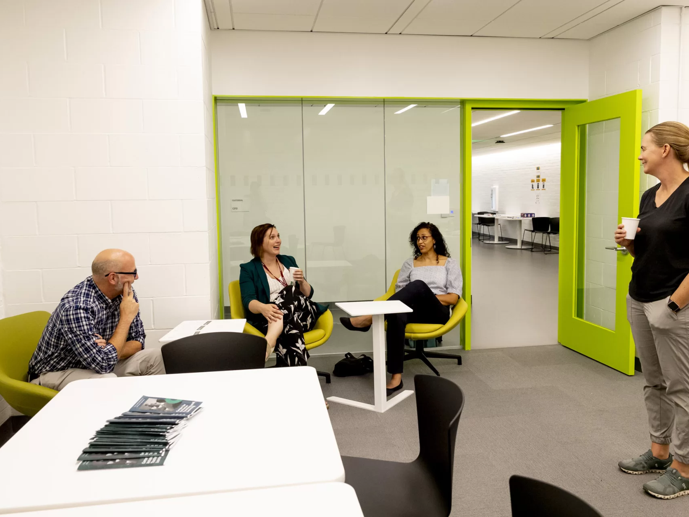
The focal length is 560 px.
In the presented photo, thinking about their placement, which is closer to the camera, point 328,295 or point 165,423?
point 165,423

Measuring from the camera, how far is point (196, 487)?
1.41 metres

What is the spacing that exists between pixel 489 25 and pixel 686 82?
1.57m

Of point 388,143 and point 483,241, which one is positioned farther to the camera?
point 483,241

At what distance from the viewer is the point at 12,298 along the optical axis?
354 centimetres

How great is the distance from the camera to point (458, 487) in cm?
278

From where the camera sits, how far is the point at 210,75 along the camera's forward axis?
4511mm

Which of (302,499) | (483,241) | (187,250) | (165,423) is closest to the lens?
(302,499)

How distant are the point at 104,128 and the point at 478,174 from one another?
54.1ft

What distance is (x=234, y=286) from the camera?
14.4 feet

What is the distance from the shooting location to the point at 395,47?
4850mm

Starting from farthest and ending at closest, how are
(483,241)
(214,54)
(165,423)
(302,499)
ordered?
(483,241), (214,54), (165,423), (302,499)

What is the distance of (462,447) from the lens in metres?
3.22

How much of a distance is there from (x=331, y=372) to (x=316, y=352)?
542mm

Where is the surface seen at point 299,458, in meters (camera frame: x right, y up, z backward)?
(-0.12, -0.55, -1.55)

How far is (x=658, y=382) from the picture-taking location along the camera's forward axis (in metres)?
2.81

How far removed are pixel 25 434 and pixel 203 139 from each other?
7.75ft

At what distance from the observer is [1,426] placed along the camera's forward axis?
3.46 m

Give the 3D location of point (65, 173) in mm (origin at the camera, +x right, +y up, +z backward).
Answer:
(-1746, 531, -3530)

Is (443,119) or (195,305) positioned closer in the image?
(195,305)

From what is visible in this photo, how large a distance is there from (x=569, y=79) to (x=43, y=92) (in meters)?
4.28

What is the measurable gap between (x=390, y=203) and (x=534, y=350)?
1.94 meters

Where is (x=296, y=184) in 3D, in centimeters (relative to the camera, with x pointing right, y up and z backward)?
(-42, 64, -491)
